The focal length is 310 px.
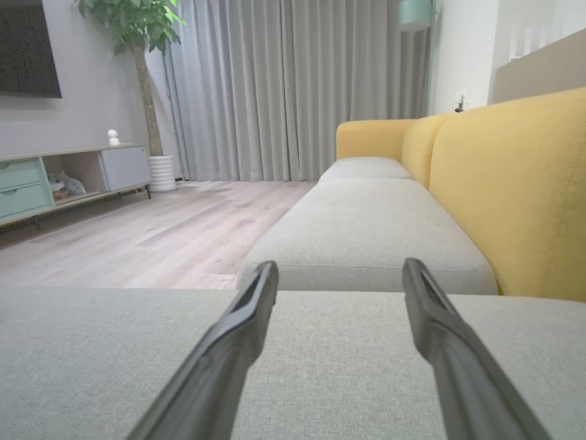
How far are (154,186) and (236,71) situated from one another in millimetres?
1528

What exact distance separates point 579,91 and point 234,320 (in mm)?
695

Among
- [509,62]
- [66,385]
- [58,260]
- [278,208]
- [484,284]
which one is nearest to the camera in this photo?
[66,385]

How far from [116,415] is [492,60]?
1919 mm

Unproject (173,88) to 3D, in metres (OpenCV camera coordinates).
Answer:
(-1.339, -1.482, 3.831)

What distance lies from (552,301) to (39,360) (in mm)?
642

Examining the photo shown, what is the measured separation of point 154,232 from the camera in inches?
80.50

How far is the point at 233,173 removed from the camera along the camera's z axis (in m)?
3.927

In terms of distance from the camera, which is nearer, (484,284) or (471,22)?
(484,284)

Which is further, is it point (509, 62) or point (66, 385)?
point (509, 62)

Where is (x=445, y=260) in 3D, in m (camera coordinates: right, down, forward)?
(0.309, 0.082, 0.592)

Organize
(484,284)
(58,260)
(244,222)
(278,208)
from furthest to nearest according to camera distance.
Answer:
(278,208) → (244,222) → (58,260) → (484,284)

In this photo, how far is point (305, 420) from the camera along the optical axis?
0.749 feet

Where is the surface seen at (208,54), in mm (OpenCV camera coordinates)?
(-902, -1791, 3643)

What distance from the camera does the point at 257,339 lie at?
85 millimetres

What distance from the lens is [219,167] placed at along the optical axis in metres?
3.948

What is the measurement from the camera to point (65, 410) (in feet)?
0.868

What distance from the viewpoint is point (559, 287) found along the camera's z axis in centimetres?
46.9

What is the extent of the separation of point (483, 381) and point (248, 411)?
0.235 m

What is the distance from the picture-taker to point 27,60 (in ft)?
7.395

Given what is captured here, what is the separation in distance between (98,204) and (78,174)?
40.0 centimetres

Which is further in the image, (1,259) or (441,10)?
(441,10)

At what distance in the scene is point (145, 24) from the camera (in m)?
2.923
